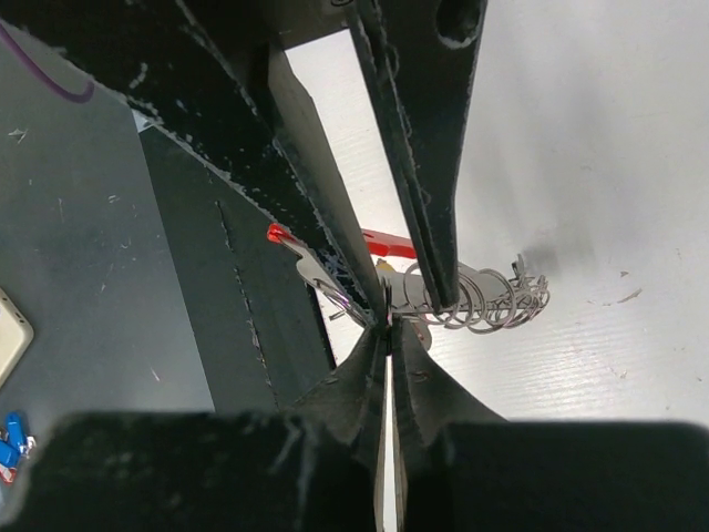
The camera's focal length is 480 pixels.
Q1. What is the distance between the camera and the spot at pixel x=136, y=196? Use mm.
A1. 480 millimetres from the camera.

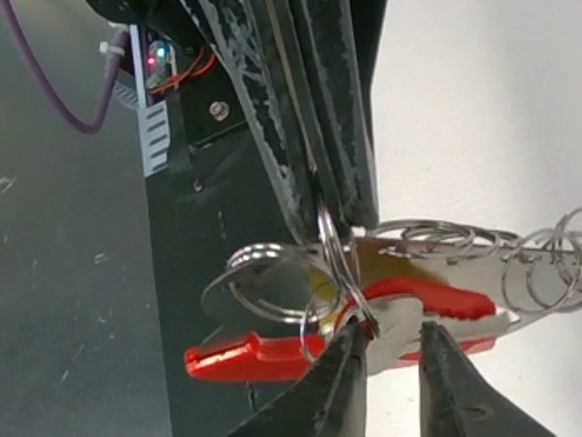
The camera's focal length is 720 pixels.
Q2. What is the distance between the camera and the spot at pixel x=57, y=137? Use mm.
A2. 642 millimetres from the camera.

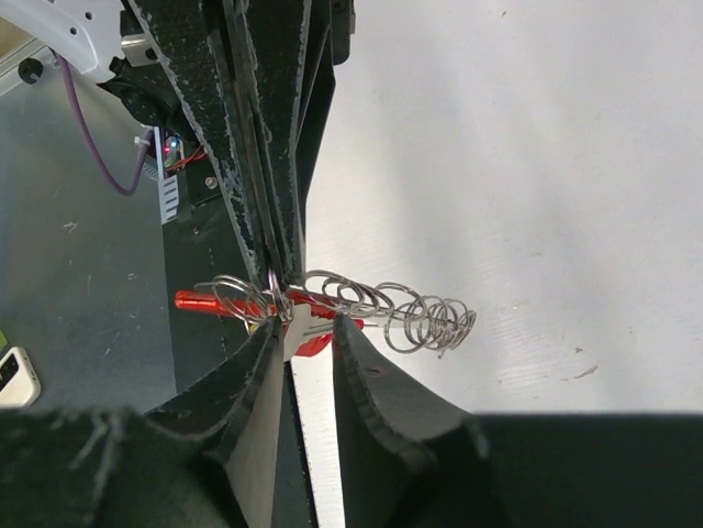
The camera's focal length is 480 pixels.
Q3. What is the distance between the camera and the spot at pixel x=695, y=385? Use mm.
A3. 334 millimetres from the camera.

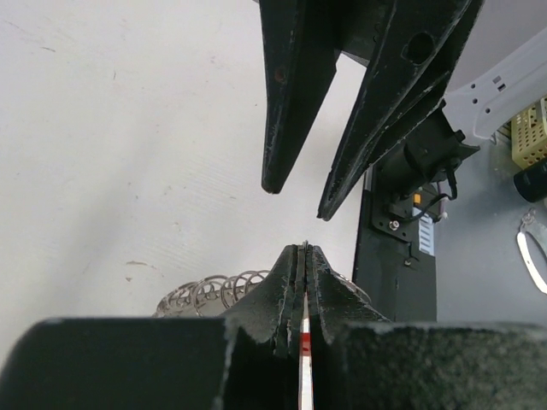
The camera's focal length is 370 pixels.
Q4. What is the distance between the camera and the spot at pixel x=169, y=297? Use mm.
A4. 356 millimetres from the camera.

